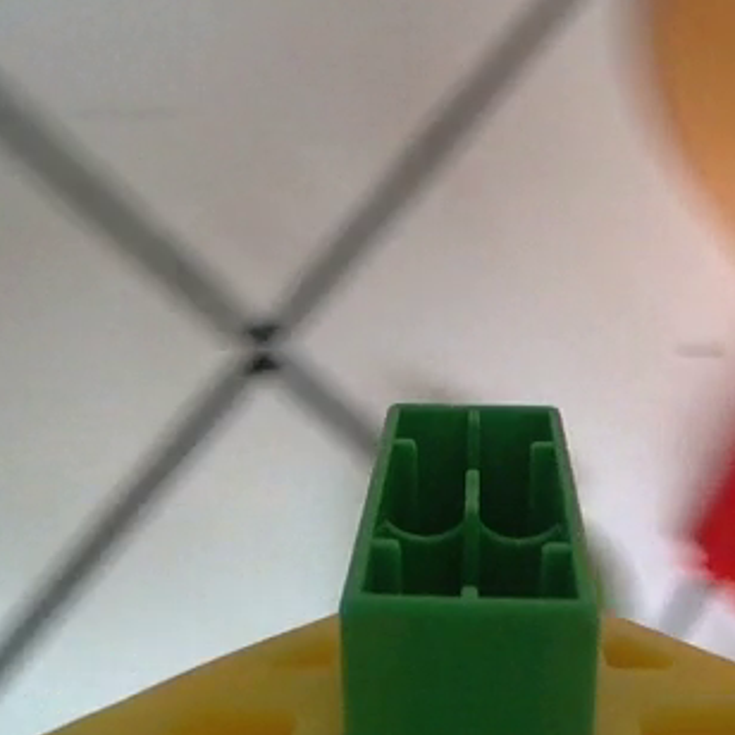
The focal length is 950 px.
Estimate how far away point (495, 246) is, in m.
0.160
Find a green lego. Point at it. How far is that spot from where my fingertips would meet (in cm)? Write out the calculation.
Where the fingertips would meet: pixel (453, 661), depth ≈ 9.4 cm
Green lego: pixel (468, 612), depth ≈ 5.8 cm
Forward = object depth − fingertip depth = 5.8 − 9.4 = -3.6 cm
Right of the fingertips ≈ 0.0 cm
Down from the fingertips ≈ -1.6 cm
Straight-line distance = √(forward² + right² + down²) = √((-3.6)² + 0.0² + (-1.6)²) = 3.9 cm
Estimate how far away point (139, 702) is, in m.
0.072
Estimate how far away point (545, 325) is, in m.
0.166
